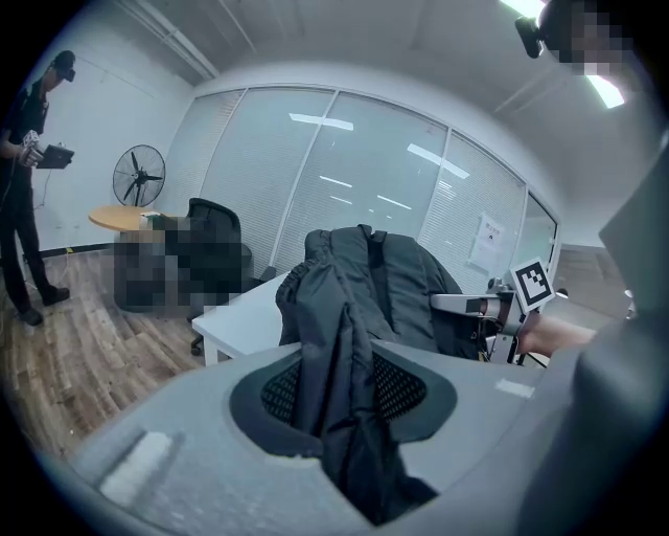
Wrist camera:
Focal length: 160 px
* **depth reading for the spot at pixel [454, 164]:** 105.2 cm.
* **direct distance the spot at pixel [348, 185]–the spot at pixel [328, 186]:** 15.9 cm.
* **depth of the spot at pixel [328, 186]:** 118.7 cm.
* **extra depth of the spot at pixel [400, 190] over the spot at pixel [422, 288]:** 91.5 cm.
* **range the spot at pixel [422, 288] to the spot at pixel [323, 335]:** 19.2 cm.
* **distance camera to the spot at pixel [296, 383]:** 9.0 cm.
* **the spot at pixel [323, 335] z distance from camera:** 9.7 cm.
